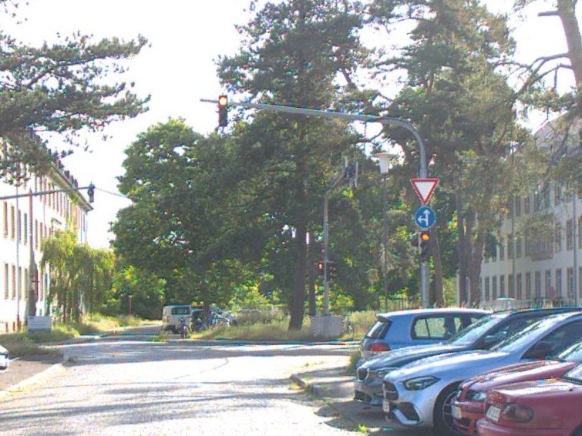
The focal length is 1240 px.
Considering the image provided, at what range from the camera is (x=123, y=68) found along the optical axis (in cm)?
4267

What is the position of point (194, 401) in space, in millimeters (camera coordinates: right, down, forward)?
(-1580, 2872, 20235)

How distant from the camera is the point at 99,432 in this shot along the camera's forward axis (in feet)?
50.4

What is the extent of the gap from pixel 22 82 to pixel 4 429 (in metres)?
25.2

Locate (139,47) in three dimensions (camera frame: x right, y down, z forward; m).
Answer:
(-5.01, -5.36, 41.37)

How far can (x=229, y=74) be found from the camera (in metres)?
62.5

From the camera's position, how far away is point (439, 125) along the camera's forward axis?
57.5 metres

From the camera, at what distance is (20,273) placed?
260 feet

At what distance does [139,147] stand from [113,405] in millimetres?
59703

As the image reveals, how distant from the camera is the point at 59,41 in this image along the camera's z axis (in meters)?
40.0

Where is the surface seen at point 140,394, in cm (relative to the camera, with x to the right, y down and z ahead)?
(-274, 305, 2242)

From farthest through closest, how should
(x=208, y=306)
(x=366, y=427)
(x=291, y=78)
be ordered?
(x=208, y=306) > (x=291, y=78) > (x=366, y=427)

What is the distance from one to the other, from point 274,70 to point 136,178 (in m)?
17.0

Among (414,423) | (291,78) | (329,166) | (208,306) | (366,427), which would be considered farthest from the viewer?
(208,306)

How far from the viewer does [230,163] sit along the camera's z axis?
252ft

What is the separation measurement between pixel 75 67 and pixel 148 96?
3.24 metres

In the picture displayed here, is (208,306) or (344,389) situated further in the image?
(208,306)

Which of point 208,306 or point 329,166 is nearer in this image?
point 329,166

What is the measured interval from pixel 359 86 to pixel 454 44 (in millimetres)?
5237

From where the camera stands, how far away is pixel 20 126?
3813 cm

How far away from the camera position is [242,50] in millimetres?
65494

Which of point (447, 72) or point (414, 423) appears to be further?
point (447, 72)

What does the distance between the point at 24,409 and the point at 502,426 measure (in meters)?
10.7
